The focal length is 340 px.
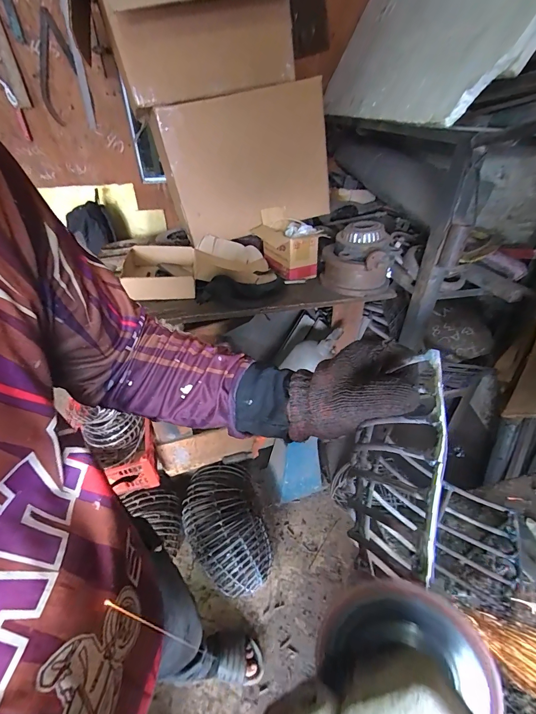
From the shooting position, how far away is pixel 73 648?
200mm

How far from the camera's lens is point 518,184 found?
1118 mm

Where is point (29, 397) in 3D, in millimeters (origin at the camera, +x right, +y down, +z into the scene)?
(-137, 23, 193)

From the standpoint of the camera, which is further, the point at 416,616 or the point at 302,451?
the point at 302,451

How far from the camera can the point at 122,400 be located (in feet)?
1.081

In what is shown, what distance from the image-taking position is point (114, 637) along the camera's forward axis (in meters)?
0.221

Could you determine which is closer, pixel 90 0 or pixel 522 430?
pixel 522 430

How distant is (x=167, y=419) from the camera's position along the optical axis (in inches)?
13.21

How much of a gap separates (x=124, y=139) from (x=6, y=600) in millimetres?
1831

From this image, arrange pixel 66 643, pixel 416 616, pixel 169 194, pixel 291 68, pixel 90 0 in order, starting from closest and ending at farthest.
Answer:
pixel 416 616 → pixel 66 643 → pixel 291 68 → pixel 90 0 → pixel 169 194

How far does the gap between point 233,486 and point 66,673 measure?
1086 mm

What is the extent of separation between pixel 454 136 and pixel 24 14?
5.131 feet

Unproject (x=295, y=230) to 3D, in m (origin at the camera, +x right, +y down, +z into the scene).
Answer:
(0.087, -0.404, 1.078)

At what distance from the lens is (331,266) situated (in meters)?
1.048

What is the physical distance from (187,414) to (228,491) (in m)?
0.991

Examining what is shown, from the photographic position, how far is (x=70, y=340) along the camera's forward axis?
26.1 centimetres

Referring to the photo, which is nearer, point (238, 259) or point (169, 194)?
point (238, 259)

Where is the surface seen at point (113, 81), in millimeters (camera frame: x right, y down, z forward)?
(-647, -1154, 1411)

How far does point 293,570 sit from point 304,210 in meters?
1.476

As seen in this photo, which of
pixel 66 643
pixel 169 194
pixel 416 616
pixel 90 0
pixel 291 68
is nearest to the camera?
pixel 416 616

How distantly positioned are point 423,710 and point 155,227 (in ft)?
6.500

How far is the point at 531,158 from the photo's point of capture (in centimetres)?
104.6

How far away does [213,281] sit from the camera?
989mm
